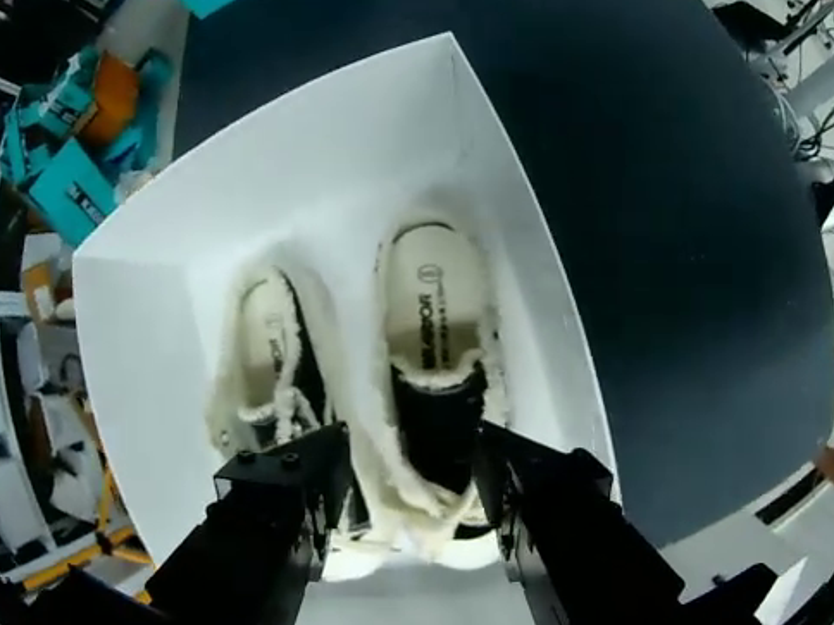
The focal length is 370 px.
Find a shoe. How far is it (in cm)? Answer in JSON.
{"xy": [288, 391], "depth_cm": 19.4}
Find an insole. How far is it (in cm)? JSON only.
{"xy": [433, 266], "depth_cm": 24.3}
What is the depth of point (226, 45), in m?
0.34
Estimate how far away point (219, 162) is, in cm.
17.7
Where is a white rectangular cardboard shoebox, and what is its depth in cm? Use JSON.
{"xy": [395, 136], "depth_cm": 21.6}
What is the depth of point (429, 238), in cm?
24.4
